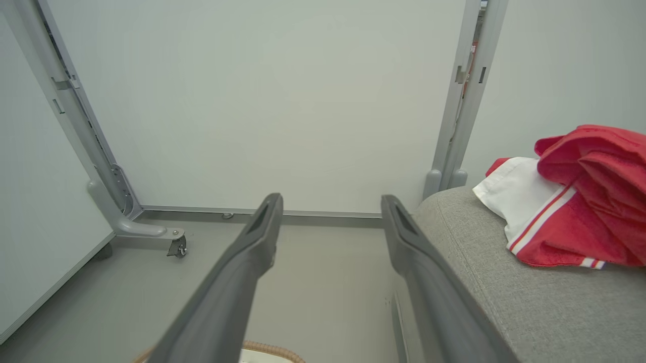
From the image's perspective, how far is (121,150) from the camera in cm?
70.3

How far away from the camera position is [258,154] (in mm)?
679

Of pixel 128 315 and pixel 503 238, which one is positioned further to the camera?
pixel 128 315

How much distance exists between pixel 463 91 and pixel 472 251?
43.0 centimetres

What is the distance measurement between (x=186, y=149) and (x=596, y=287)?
817 mm

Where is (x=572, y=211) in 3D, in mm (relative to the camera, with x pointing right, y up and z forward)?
(263, -32, 250)

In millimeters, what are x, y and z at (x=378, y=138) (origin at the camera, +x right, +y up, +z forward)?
(142, 109, 631)

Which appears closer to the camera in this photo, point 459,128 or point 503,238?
point 503,238

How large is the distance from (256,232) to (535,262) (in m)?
0.30

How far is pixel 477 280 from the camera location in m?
0.27

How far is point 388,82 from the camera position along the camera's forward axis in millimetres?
567

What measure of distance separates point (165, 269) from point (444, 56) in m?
0.88

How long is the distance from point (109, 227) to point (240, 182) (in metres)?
0.38

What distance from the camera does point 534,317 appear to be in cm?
21.6

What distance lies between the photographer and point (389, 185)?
690mm

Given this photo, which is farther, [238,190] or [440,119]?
[238,190]

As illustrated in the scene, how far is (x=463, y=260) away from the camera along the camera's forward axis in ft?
0.96

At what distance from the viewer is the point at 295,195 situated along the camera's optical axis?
733 millimetres

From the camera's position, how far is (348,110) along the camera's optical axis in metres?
0.60

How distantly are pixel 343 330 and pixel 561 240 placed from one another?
1.359 feet

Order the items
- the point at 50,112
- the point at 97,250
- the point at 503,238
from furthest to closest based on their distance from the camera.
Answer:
the point at 97,250
the point at 50,112
the point at 503,238

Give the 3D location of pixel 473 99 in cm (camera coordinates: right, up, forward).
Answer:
(35.1, 19.1, 56.9)

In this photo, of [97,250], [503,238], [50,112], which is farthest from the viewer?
[97,250]
